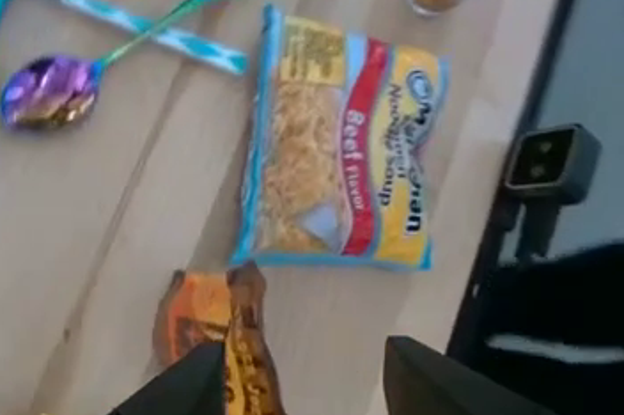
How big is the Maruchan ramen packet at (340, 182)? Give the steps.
True span ≈ 12.7 cm
Endpoints: (329, 264), (362, 34)
Span in pixels = √((362 - 329)² + (264 - 34)²) = 232 px
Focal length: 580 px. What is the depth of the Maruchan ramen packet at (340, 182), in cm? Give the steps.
Depth = focal length × true span / span in pixels = 580 × 12.7 / 232 = 31.8 cm
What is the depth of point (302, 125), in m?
0.299
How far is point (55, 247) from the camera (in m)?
0.282
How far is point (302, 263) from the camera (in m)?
0.328
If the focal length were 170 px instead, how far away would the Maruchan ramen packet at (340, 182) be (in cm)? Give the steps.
Depth = focal length × true span / span in pixels = 170 × 12.7 / 232 = 9.3 cm
